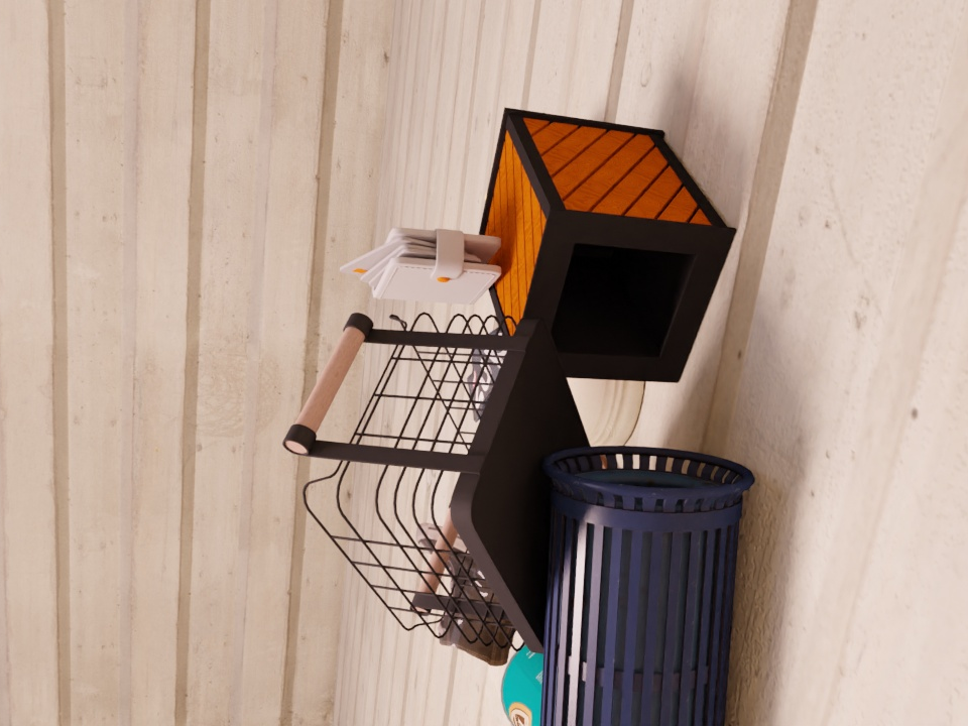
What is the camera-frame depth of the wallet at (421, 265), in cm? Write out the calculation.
Edges: (342, 266), (500, 275)
True size across the line of sight: about 12.8 cm
Size in the image = sqrt((500 - 342)^2 + (275 - 266)^2) = 158 px
Focal length: about 930 px
Depth = focal length * true size / size in the image = 930 * 12.8 / 158 = 75.3 cm
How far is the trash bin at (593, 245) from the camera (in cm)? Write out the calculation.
Edges: (607, 122), (607, 380)
True size across the line of sight: about 20.7 cm
Size in the image = 380 - 122 = 258 px
Depth = focal length * true size / size in the image = 930 * 20.7 / 258 = 74.6 cm
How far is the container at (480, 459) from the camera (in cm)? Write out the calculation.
Edges: (467, 317), (467, 644)
True size across the line of sight: about 23.5 cm
Size in the image = 644 - 317 = 327 px
Depth = focal length * true size / size in the image = 930 * 23.5 / 327 = 66.8 cm
